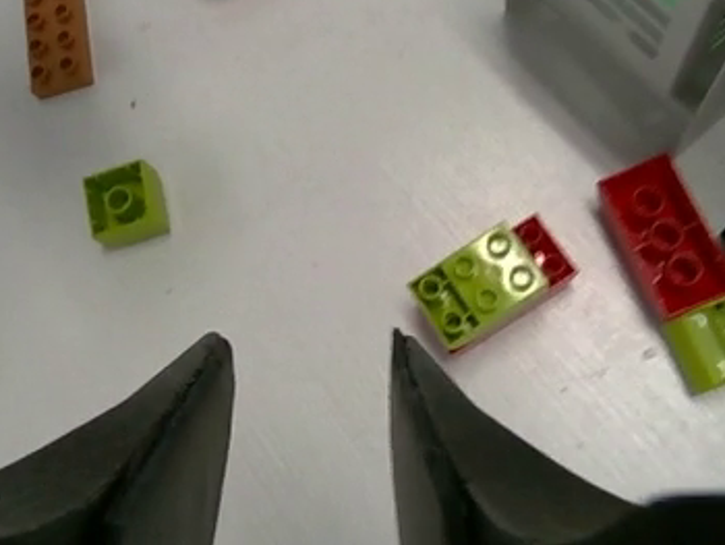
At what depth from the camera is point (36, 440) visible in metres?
0.385

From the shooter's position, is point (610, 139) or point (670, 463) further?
point (610, 139)

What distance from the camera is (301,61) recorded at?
40.5 centimetres

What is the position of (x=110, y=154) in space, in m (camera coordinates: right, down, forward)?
(-0.129, -0.060, 0.412)

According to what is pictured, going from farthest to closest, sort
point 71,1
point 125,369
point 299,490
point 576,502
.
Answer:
point 71,1 > point 125,369 > point 299,490 > point 576,502

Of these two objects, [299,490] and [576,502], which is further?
[299,490]

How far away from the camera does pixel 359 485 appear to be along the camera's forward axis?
35.3 cm

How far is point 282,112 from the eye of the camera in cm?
40.0

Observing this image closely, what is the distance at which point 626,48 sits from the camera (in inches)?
13.42

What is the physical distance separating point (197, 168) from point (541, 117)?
168 millimetres

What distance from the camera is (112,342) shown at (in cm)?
38.8

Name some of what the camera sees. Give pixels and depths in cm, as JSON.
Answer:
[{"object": "red brick", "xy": [659, 235], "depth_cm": 33.9}]

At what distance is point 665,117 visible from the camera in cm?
36.6

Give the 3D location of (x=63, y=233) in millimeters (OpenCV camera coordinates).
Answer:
(-152, -20, 407)

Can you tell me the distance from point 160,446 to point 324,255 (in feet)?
0.942

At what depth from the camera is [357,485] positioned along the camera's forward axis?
354 millimetres

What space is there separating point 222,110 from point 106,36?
0.083 metres

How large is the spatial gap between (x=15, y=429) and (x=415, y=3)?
11.24 inches
